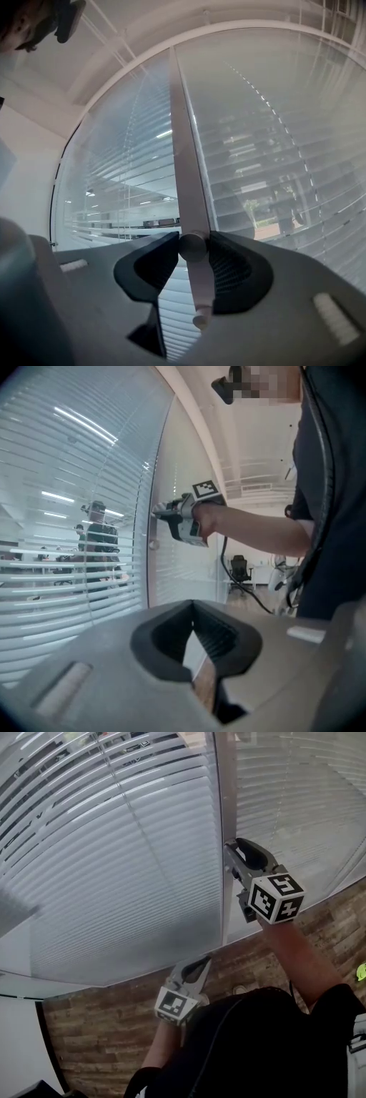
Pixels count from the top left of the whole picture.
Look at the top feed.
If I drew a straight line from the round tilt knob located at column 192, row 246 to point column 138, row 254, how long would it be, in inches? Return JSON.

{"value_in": 2.3}

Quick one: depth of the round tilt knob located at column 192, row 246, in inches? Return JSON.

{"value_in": 3.8}

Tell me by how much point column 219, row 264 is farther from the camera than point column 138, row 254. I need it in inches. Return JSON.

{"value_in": 0.8}

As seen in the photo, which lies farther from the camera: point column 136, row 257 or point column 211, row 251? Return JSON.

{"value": "point column 211, row 251"}

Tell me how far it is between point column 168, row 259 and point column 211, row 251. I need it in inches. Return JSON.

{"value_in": 1.7}

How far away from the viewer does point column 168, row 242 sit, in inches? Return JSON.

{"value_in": 3.3}

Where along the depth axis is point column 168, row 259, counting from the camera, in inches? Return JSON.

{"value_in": 3.2}

